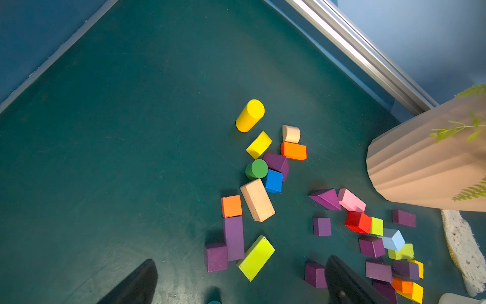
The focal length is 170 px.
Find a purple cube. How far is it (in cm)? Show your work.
Position in the image: (216, 256)
Edges: (205, 258), (227, 256)
Size in pixels = sqrt((227 - 205)^2 + (258 - 256)^2) = 22 px
Actual size ≈ 3.0 cm
Depth = focal length * actual size / size in pixels = 170 * 3.0 / 22 = 23.2 cm
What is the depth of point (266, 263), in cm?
28.6
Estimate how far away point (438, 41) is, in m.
0.316
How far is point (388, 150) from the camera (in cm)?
33.8
